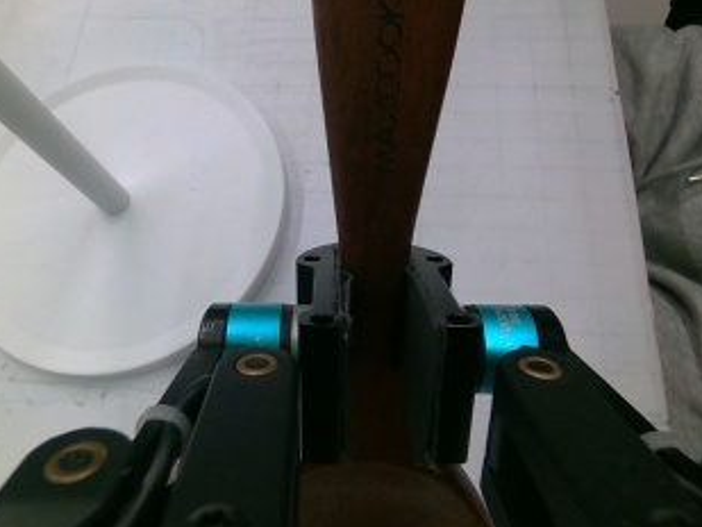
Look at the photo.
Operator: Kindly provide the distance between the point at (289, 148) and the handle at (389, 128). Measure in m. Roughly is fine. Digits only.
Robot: 0.25
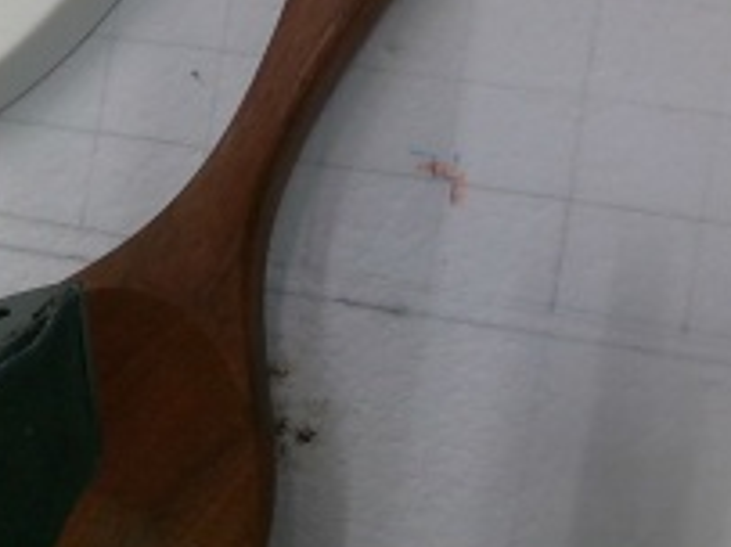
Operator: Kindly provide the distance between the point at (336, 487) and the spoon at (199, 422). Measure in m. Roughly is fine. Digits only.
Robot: 0.03
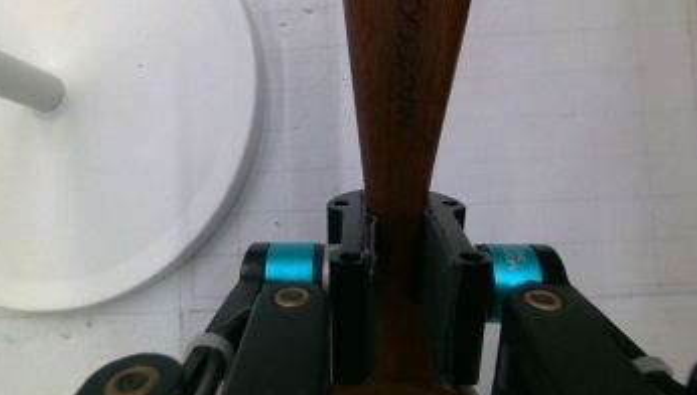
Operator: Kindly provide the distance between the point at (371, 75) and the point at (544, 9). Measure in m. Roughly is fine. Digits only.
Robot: 0.17
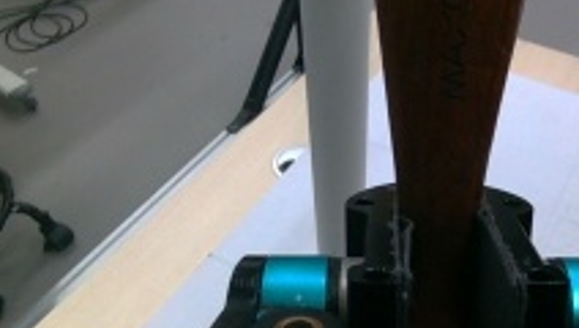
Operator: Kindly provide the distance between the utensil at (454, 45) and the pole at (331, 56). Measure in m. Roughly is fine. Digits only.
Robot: 0.11
